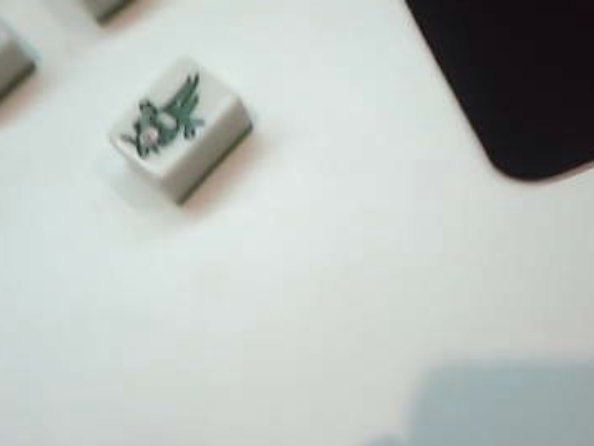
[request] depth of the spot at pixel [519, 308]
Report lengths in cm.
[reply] Close to 24.5 cm.
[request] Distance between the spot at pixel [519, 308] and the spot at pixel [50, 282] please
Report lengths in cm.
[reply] Roughly 16.6 cm.
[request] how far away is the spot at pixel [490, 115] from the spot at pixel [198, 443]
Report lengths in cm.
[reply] approx 15.0 cm
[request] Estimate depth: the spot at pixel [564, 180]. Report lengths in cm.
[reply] Looks like 25.7 cm.
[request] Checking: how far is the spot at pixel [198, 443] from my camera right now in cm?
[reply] 24.8 cm or so.
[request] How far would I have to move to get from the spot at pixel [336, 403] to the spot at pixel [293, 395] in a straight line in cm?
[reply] Approximately 1.4 cm.
